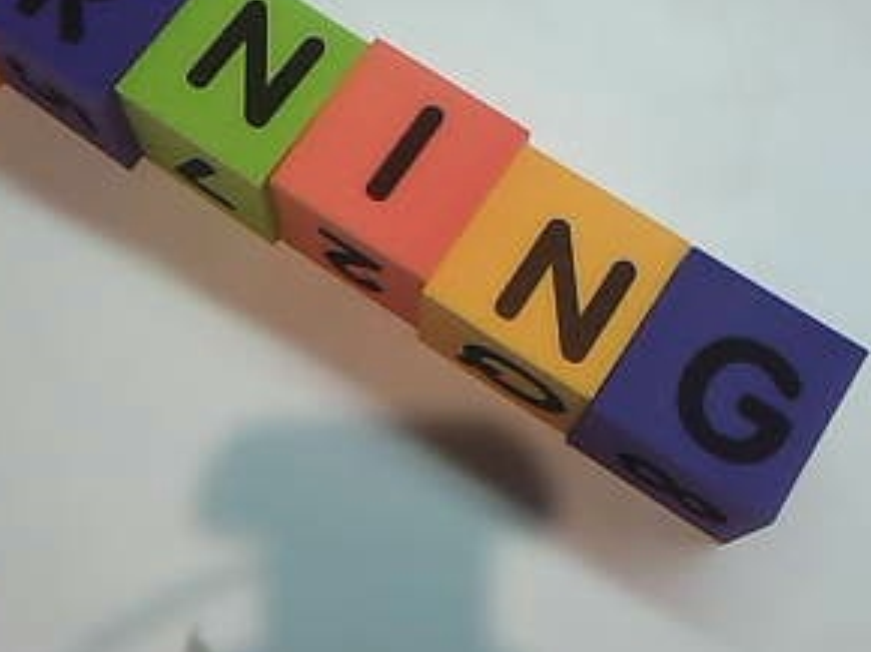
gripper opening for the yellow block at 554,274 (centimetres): 5.0
